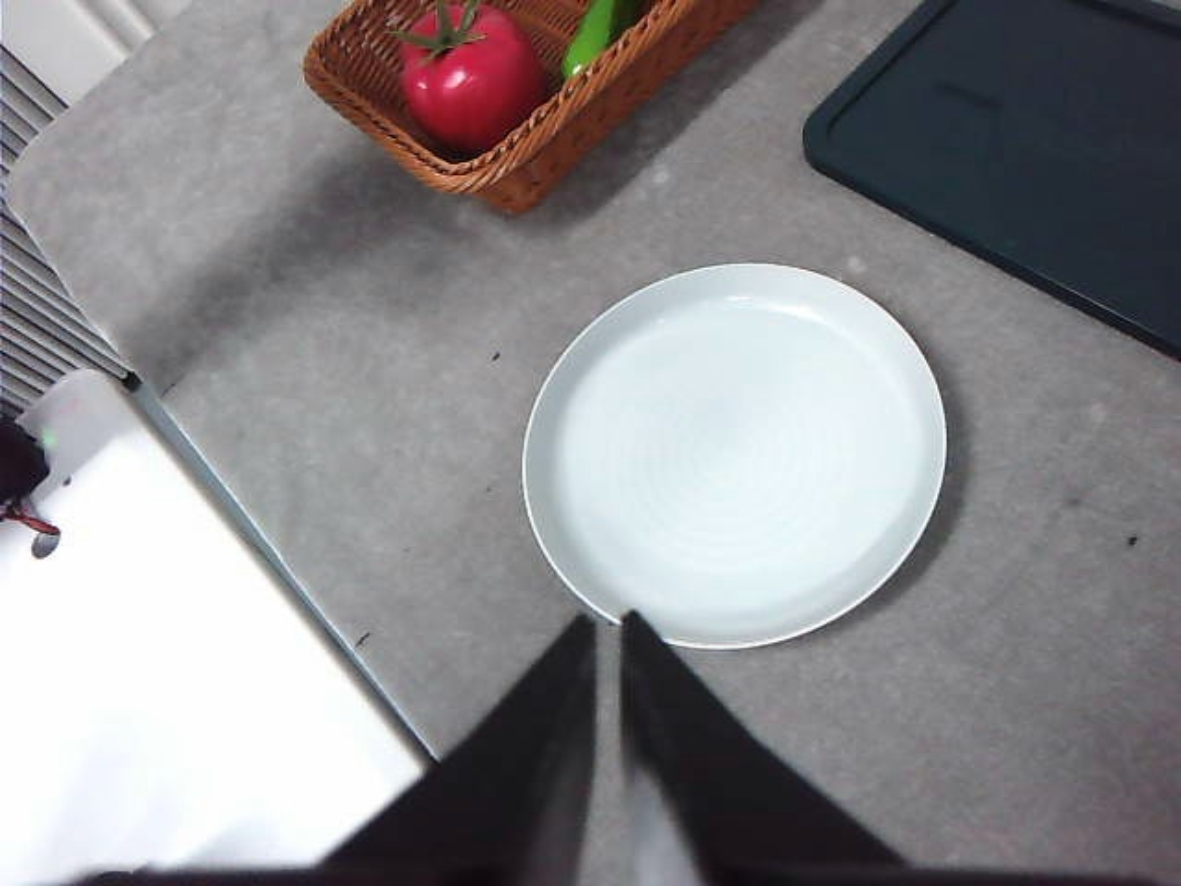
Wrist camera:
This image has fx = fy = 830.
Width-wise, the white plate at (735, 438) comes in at eighteen centimetres.
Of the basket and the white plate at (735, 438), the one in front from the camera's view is the white plate.
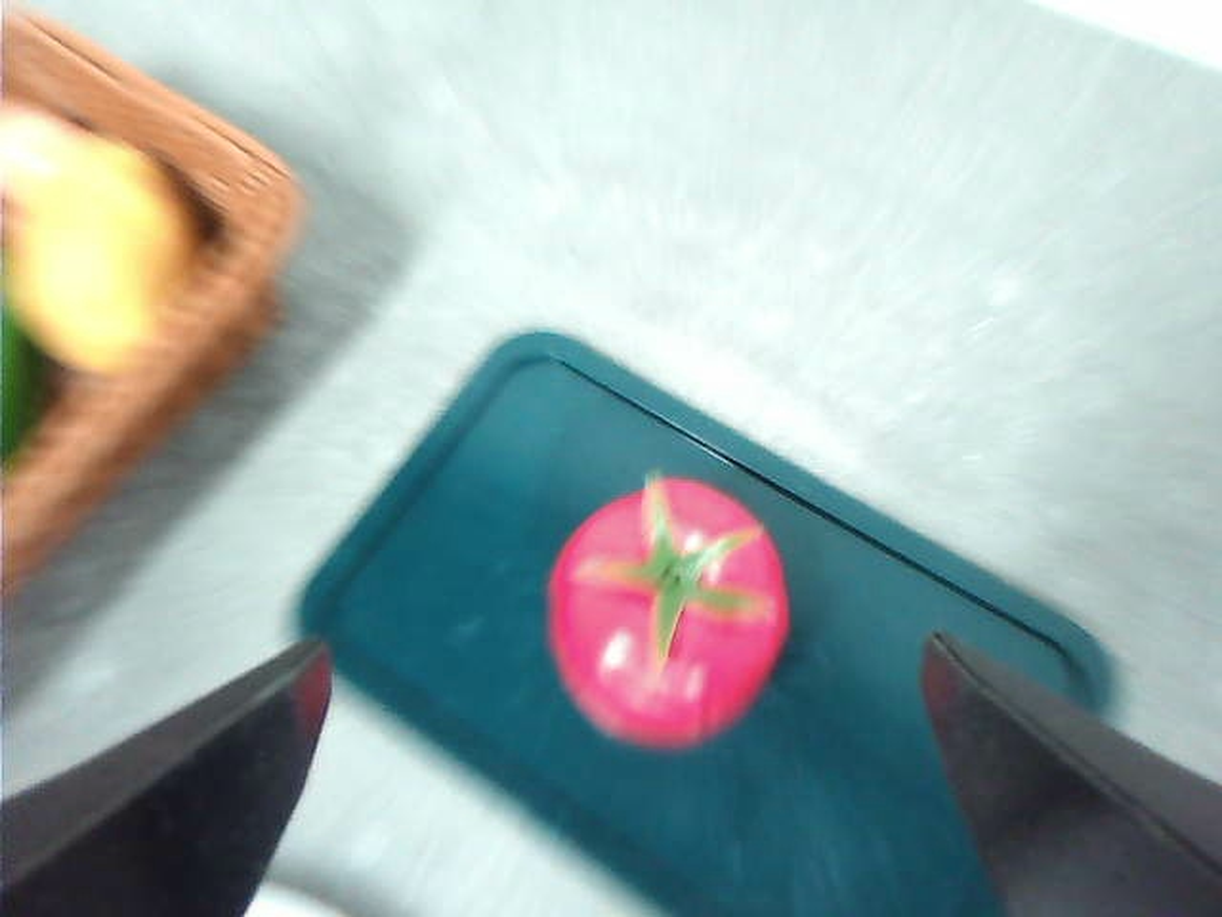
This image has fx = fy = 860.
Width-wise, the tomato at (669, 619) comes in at eight centimetres.
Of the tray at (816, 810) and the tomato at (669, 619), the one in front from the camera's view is the tomato.
